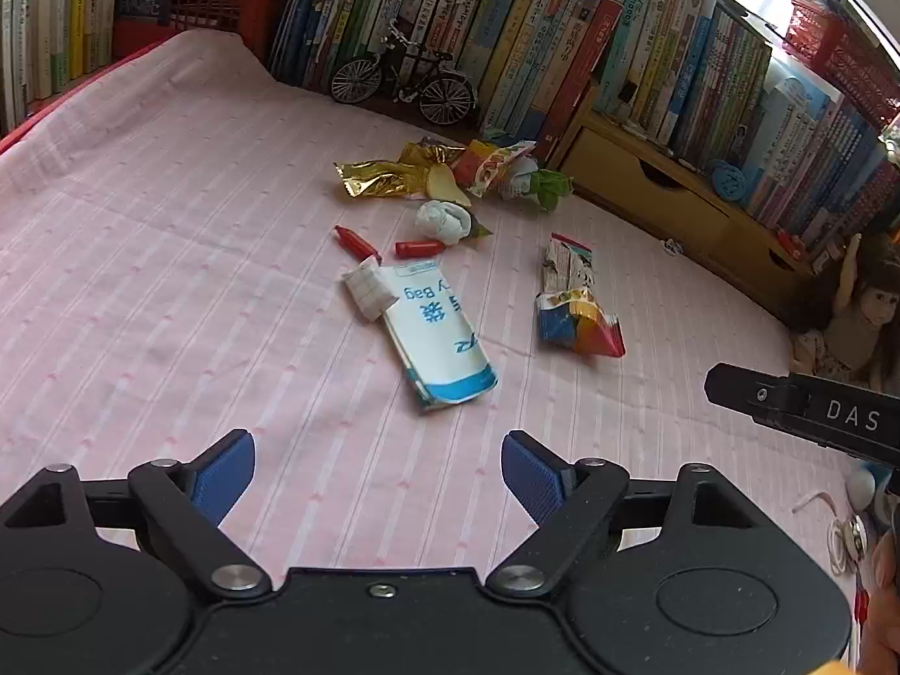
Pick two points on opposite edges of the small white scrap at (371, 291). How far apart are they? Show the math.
True size ~ 3.8 cm
Edges: (356, 267), (384, 311)
Size in the image = sqrt((384 - 356)**2 + (311 - 267)**2) = 52 px
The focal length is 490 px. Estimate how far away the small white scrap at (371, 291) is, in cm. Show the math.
Depth = focal length * true size / size in the image = 490 * 3.8 / 52 = 35.8 cm
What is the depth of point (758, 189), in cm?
46.9
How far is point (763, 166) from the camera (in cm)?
44.9
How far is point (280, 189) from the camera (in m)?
0.395
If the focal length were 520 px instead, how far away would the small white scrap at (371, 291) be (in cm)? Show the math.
Depth = focal length * true size / size in the image = 520 * 3.8 / 52 = 38.0 cm
